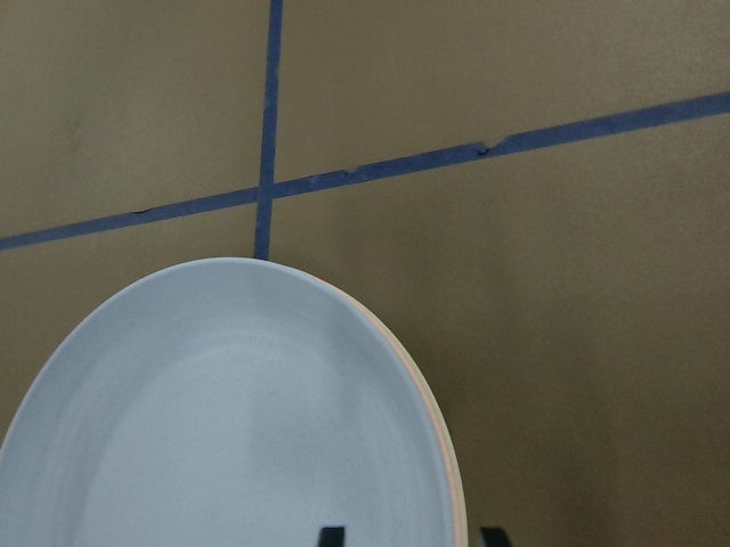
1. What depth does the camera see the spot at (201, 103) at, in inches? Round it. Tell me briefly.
Its depth is about 14 inches.
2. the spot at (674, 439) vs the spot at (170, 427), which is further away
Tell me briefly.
The spot at (170, 427) is the more distant one.
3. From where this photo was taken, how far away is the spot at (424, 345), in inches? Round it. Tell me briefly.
About 10 inches from the camera.
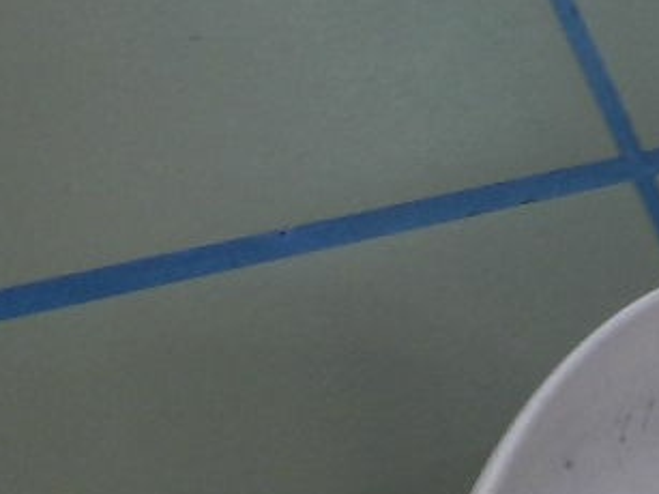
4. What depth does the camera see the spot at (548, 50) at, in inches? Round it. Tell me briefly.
Its depth is about 15 inches.
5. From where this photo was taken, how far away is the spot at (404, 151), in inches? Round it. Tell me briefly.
About 14 inches from the camera.
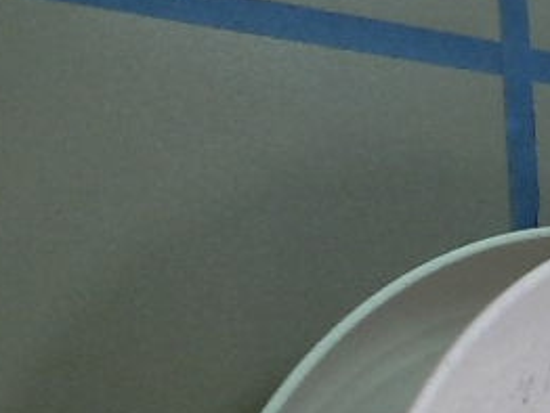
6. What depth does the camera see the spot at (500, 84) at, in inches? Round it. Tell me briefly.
Its depth is about 11 inches.
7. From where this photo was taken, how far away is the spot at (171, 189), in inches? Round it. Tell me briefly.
About 9 inches from the camera.
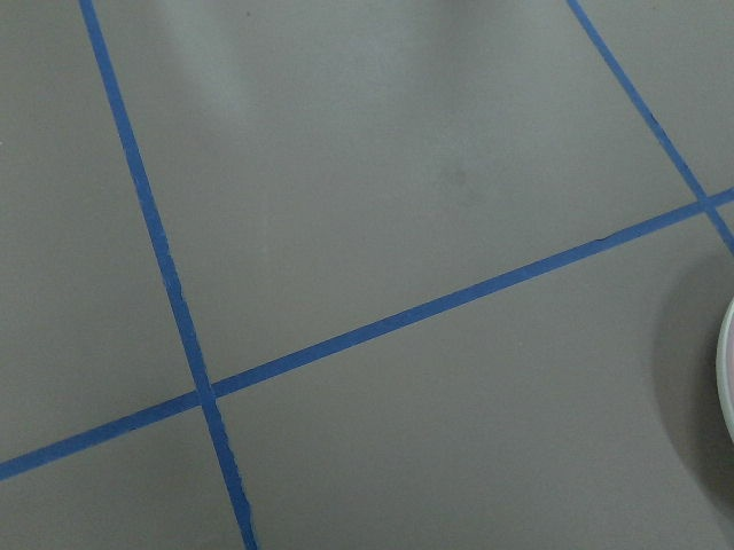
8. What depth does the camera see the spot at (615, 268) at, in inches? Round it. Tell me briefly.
Its depth is about 16 inches.
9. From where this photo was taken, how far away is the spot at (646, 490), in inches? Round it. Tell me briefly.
About 14 inches from the camera.
